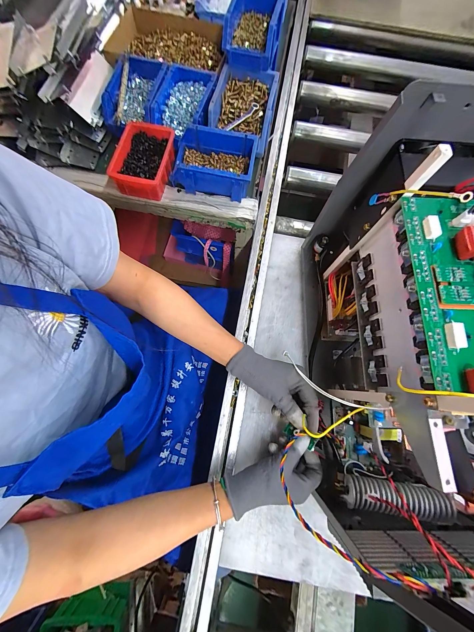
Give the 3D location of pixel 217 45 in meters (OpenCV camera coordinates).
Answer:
(-0.046, -0.647, 0.592)

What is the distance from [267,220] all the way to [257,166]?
0.118 meters

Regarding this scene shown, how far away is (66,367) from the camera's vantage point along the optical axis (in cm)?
25.3

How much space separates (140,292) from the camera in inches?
14.27

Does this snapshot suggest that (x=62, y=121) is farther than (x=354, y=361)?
Yes

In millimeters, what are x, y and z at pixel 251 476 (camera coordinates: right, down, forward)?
(20, 225, 347)

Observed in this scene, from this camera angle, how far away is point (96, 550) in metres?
0.278

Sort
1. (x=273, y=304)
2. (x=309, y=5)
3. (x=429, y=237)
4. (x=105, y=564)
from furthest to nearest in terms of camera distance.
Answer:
(x=309, y=5) > (x=273, y=304) > (x=105, y=564) > (x=429, y=237)

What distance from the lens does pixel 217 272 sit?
0.858m

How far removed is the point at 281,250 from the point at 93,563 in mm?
547

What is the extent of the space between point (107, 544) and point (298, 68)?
107.9cm

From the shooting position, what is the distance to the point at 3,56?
479 mm

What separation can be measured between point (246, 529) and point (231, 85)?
85.1 centimetres

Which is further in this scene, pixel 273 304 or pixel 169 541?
pixel 273 304

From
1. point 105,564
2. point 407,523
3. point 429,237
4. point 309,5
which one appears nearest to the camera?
point 429,237

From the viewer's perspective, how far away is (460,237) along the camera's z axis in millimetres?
245

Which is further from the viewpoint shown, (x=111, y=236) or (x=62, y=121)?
(x=62, y=121)

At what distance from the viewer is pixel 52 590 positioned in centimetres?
25.4

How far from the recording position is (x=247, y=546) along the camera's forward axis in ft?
1.262

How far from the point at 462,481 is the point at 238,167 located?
611 mm

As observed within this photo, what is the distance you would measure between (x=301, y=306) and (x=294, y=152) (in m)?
0.480

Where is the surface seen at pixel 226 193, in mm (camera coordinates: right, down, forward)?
(-21, -256, 517)

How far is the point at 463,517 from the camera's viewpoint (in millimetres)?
341
